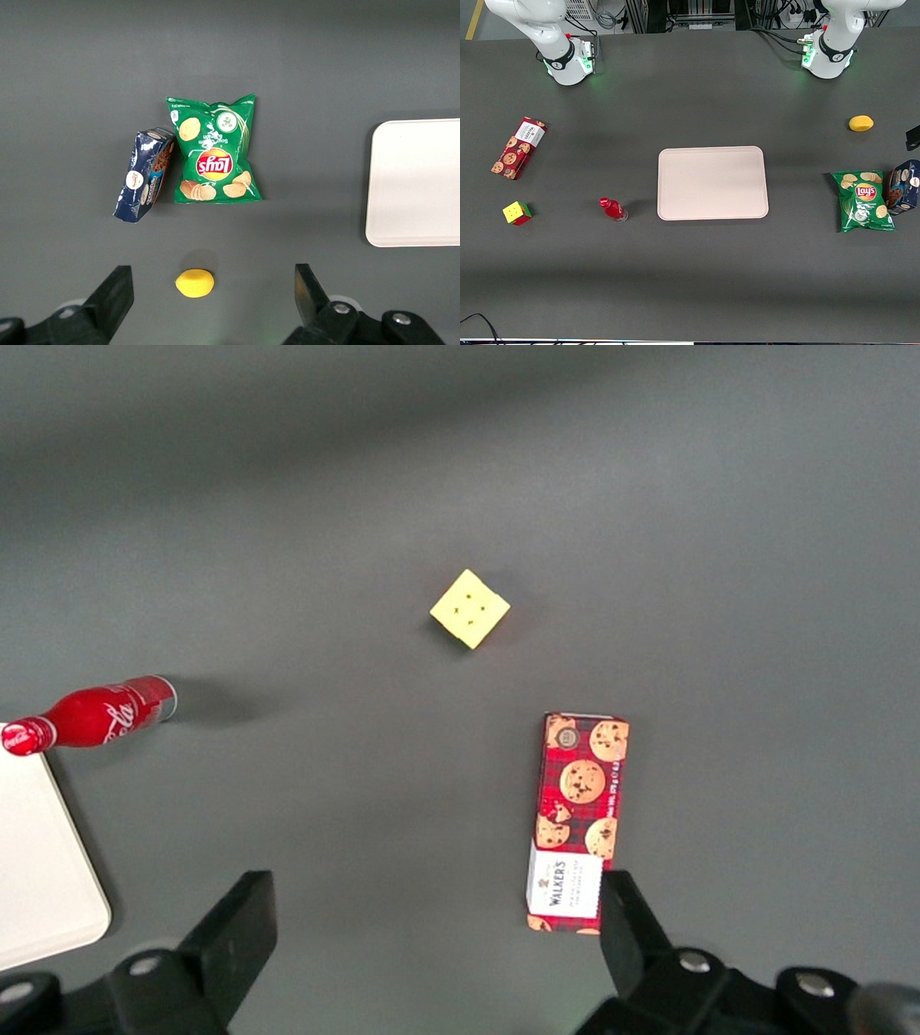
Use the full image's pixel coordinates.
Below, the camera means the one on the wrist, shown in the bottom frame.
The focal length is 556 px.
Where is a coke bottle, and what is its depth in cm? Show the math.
Position in the image: (94, 713)
Opposite edges: (82, 689), (95, 746)
Size in pixels = sqrt((95 - 82)**2 + (746 - 689)**2) = 58 px
Real size ~ 5.3 cm
Depth = focal length * real size / size in pixels = 556 * 5.3 / 58 = 50.8 cm
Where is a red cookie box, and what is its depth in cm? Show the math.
Position in the image: (578, 824)
Opposite edges: (564, 928), (588, 716)
Size in pixels = sqrt((588 - 564)**2 + (928 - 716)**2) = 213 px
Real size ~ 23.9 cm
Depth = focal length * real size / size in pixels = 556 * 23.9 / 213 = 62.4 cm
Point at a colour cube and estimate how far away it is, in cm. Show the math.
Position in the image: (470, 608)
Opposite edges: (447, 590), (492, 629)
Size in pixels = sqrt((492 - 447)**2 + (629 - 590)**2) = 60 px
Real size ~ 5.8 cm
Depth = focal length * real size / size in pixels = 556 * 5.8 / 60 = 53.7 cm
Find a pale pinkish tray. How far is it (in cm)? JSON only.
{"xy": [43, 877], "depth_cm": 62.2}
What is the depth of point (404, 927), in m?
0.65
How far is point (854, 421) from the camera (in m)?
0.58
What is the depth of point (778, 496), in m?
0.59
